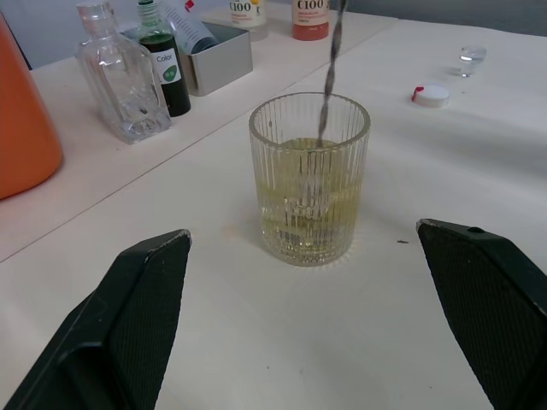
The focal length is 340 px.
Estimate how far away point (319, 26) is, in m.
0.552
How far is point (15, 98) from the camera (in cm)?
27.4
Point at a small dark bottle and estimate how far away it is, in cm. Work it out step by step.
Location: (163, 69)
Opposite edges: (153, 60), (178, 50)
Size in the image = √((178 - 153)² + (60 - 50)²) = 27 px
Actual size ≈ 3.0 cm
Distance = focal length · actual size / size in the image = 340 · 3.0 / 27 = 37.8 cm
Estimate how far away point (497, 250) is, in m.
0.071
